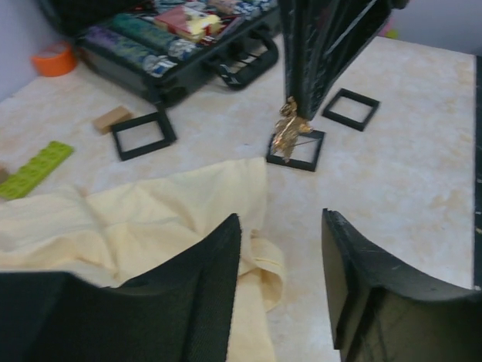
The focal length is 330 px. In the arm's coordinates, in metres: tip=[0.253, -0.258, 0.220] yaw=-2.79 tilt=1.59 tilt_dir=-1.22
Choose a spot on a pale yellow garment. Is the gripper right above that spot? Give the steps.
Pale yellow garment: at (102, 236)
Going straight down, the gripper lands at: (290, 347)
Gap right in the image ≈ -0.202 m
Gap up in the image ≈ 0.105 m
Image right, in the arm's axes = (cos(yaw), sin(yaw)) = (cos(-2.79), sin(-2.79)) = (-0.939, -0.344)
Image up, in the arm's axes = (-sin(yaw), cos(yaw)) = (0.344, -0.939)
Move = gap right × image right + gap up × image up = -0.202 × (-0.939, -0.344) + 0.105 × (0.344, -0.939) = (0.226, -0.029) m
Goal = tip + move = (0.253, -0.258) + (0.226, -0.029) = (0.479, -0.287) m
Distance to move = √(0.226² + (-0.029)²) = 0.228 m
Lined up (within 0.02 m)? 0.228 ≥ 0.02, so no
